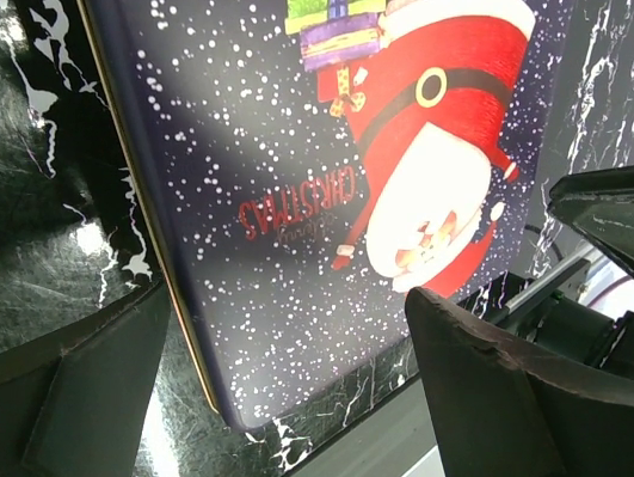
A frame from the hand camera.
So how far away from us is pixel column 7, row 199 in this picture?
around 14.3 cm

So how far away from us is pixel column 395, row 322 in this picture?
around 20.0 cm

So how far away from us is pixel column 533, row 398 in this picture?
around 7.6 cm

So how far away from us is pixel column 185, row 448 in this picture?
around 24.1 cm

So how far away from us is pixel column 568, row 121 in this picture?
around 39.9 cm

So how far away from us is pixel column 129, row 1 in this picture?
around 9.4 cm

